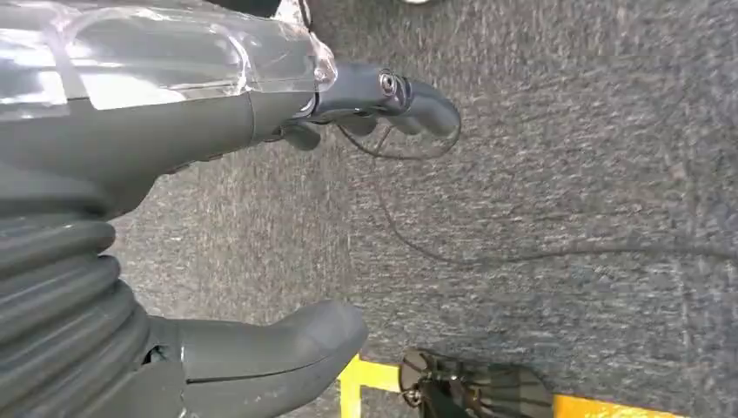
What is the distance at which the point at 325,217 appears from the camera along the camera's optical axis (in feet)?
1.964

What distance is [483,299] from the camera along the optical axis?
0.466 metres

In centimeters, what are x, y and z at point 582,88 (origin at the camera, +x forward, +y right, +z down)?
(40.1, 22.0, -13.7)

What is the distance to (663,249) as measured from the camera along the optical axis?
1.205ft

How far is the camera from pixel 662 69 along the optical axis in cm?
36.3

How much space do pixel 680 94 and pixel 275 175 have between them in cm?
56.1

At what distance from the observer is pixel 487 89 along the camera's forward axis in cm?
45.7

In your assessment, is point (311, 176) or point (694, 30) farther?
point (311, 176)

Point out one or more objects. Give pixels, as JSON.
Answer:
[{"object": "cable", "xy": [522, 257]}]

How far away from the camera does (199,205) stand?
2.563 feet

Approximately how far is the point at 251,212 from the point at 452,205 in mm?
388

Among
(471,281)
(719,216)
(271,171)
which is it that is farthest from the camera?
(271,171)

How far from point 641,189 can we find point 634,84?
107 mm

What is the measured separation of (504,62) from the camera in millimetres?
445

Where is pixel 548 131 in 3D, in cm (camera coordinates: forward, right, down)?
(42.1, 19.2, -9.6)

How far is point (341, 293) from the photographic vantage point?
0.583 m

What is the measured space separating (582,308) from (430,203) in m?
0.216

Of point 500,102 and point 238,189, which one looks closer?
point 500,102
